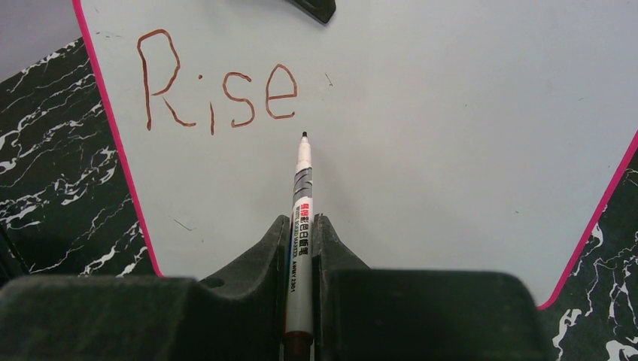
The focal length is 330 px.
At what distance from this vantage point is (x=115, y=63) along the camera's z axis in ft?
0.856

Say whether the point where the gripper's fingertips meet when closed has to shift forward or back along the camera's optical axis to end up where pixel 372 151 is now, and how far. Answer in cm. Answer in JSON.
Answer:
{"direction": "forward", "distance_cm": 12.1}

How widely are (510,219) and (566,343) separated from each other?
17.8cm

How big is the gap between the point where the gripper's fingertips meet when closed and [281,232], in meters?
0.032

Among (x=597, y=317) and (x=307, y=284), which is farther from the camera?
(x=597, y=317)

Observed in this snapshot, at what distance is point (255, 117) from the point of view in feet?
0.880

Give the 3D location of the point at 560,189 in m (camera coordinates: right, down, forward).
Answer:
(0.200, 0.005, 0.268)

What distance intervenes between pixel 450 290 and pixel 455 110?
0.801 ft

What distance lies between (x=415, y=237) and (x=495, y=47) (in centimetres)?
16.7

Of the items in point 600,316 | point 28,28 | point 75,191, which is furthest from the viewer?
point 28,28

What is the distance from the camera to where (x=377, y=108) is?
0.837ft

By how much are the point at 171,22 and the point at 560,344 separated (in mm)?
480

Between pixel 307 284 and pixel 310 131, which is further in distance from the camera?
pixel 310 131

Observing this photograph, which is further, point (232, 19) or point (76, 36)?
point (76, 36)

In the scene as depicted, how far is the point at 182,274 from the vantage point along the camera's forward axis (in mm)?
351

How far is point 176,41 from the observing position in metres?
0.249

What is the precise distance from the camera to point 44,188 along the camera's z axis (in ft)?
1.445

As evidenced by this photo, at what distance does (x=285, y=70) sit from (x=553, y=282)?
0.315m

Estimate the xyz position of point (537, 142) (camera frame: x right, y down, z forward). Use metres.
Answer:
(0.170, -0.032, 0.253)

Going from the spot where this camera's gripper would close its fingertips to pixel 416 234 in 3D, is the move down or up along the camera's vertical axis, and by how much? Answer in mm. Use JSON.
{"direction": "down", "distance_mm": 29}

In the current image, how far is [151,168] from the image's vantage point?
0.298 meters

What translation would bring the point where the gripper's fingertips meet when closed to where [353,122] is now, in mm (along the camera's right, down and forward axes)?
(34, -67, 113)

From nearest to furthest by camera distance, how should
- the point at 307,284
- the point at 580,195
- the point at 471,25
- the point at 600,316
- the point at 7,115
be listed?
the point at 307,284 < the point at 471,25 < the point at 580,195 < the point at 600,316 < the point at 7,115

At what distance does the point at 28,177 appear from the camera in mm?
449

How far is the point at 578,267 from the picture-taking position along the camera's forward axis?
14.79 inches

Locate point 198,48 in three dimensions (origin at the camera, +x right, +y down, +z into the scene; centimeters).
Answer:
(-9.4, -10.4, 25.0)

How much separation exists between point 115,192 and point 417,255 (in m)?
0.392
